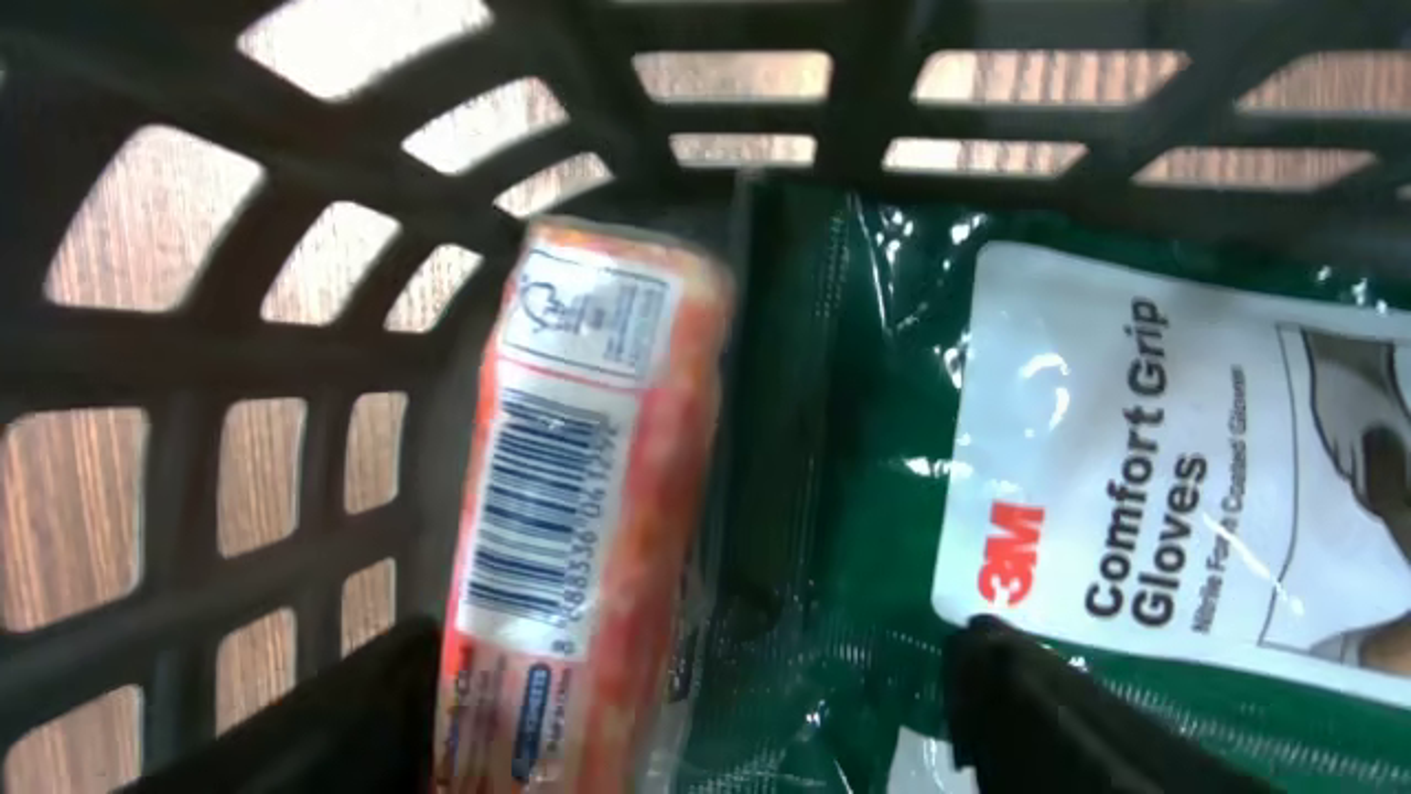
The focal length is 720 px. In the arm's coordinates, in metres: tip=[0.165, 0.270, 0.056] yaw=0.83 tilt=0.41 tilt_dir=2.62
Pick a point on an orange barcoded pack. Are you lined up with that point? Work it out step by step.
Orange barcoded pack: pixel (578, 486)
Where the gripper would land: (727, 544)
Gap right in the image ≈ -0.010 m
Gap up in the image ≈ 0.026 m
Image right, in the arm's axes = (cos(yaw), sin(yaw)) = (cos(0.83), sin(0.83)) = (0.675, 0.738)
Image up, in the arm's axes = (-sin(yaw), cos(yaw)) = (-0.738, 0.675)
Move = gap right * image right + gap up * image up = -0.010 * (0.675, 0.738) + 0.026 * (-0.738, 0.675) = (-0.026, 0.010) m
Target = tip + move = (0.165, 0.270) + (-0.026, 0.010) = (0.139, 0.280) m
Length of the move = sqrt((-0.026)^2 + 0.010^2) = 0.028 m
Lined up (within 0.02 m)? 0.028 >= 0.02, so no
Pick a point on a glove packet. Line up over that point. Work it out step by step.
Glove packet: pixel (1147, 444)
Where the gripper would land: (727, 544)
Gap right in the image ≈ 0.080 m
Gap up in the image ≈ 0.023 m
Image right, in the arm's axes = (cos(yaw), sin(yaw)) = (cos(0.83), sin(0.83)) = (0.675, 0.738)
Image up, in the arm's axes = (-sin(yaw), cos(yaw)) = (-0.738, 0.675)
Move = gap right * image right + gap up * image up = 0.080 * (0.675, 0.738) + 0.023 * (-0.738, 0.675) = (0.037, 0.075) m
Target = tip + move = (0.165, 0.270) + (0.037, 0.075) = (0.202, 0.345) m
Length of the move = sqrt(0.037^2 + 0.075^2) = 0.084 m
Lined up before moving (within 0.02 m)? 0.084 >= 0.02, so no
